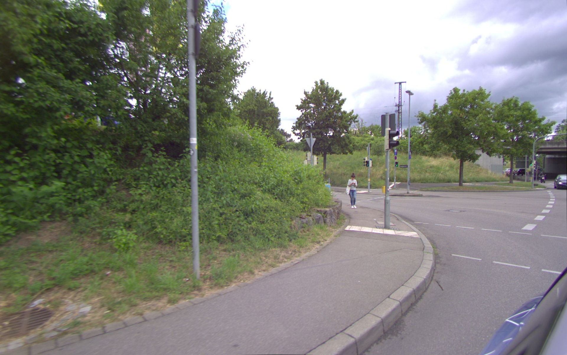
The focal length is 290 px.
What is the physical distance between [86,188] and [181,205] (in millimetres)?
1503

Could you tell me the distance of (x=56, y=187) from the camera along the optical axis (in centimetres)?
463

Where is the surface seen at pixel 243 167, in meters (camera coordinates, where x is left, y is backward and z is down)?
(0.92, -7.50, -0.15)

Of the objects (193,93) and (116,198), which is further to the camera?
(116,198)

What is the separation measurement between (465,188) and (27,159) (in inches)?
1311

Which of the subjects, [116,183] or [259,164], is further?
[259,164]

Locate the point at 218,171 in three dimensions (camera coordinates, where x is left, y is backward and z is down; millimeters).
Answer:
(1367, -6533, -62)

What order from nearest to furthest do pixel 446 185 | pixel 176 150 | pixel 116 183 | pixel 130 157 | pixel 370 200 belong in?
pixel 116 183 < pixel 130 157 < pixel 176 150 < pixel 370 200 < pixel 446 185

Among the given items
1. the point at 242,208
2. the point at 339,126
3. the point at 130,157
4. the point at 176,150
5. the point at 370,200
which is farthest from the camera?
the point at 339,126

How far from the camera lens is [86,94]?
4.38 metres

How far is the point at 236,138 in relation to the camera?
8772 mm

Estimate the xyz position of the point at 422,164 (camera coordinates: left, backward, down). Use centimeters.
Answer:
(-2100, -4319, -134)

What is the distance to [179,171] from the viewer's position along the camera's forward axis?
6063mm

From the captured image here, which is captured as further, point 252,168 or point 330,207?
point 330,207

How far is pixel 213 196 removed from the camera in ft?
18.0

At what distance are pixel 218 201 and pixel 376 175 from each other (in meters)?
32.4

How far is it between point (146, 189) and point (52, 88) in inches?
80.6

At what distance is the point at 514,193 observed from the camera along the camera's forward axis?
23713 mm

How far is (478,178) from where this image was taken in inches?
1623

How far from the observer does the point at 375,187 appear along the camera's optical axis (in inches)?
1261

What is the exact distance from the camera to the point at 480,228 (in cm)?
874

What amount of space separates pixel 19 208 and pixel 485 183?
136 ft

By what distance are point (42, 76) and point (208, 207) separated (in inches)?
120
